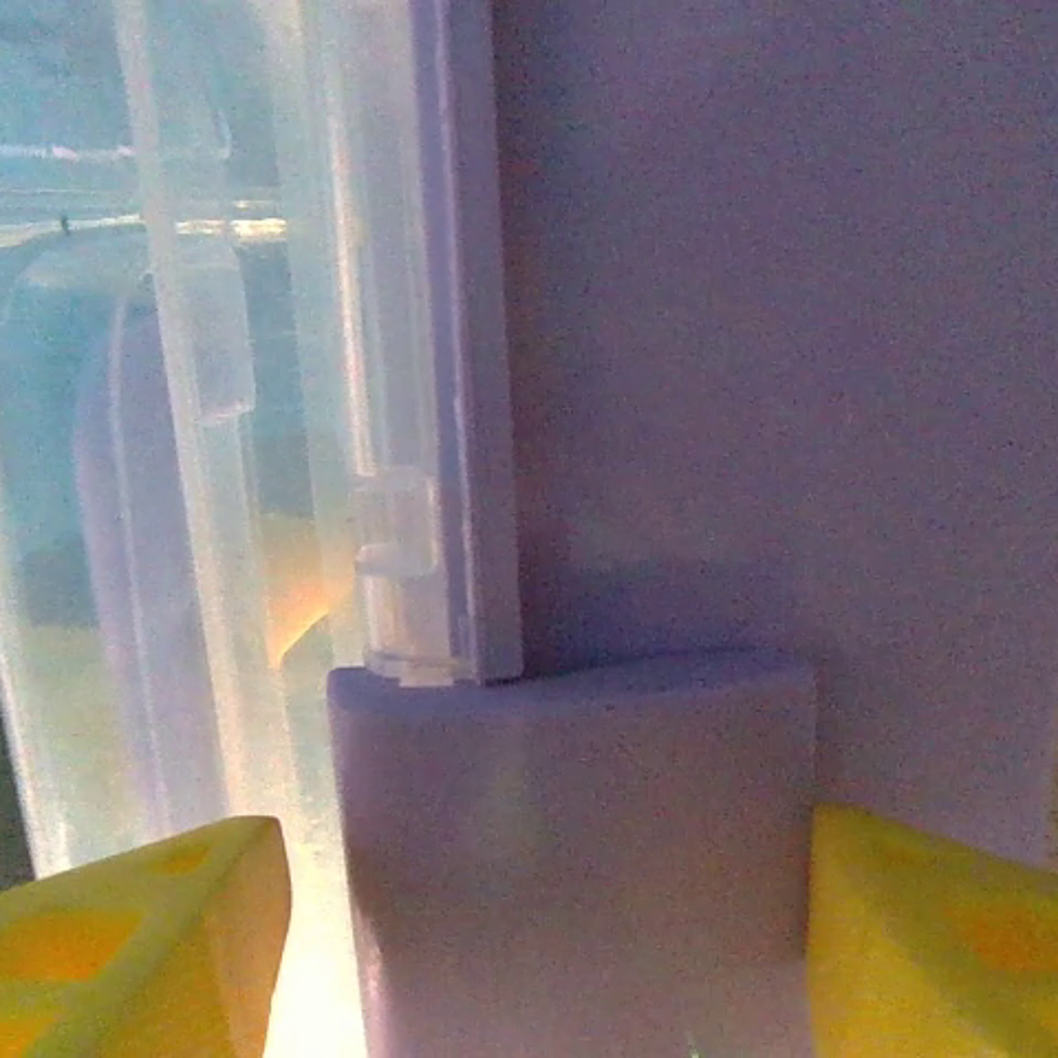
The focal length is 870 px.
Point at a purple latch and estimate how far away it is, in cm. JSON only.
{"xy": [567, 838], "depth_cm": 8.0}
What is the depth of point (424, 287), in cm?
7.4
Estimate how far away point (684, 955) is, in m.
0.083
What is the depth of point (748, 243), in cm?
8.1
